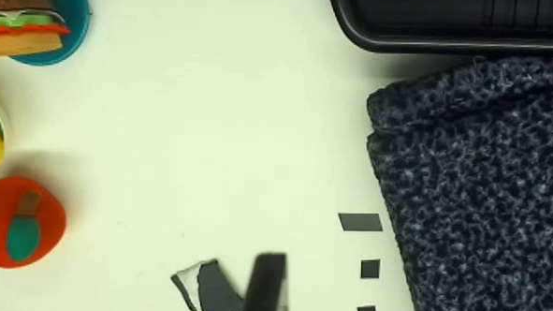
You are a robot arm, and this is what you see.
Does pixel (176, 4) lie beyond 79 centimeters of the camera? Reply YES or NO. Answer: NO
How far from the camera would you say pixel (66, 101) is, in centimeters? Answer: 63 centimeters, roughly.
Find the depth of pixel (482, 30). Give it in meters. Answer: Depth: 0.54 meters.
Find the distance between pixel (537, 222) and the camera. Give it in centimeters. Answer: Depth: 54 centimeters.
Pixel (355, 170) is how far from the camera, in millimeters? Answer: Estimated at 612 millimeters.
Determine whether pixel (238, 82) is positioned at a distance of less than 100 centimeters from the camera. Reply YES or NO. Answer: YES
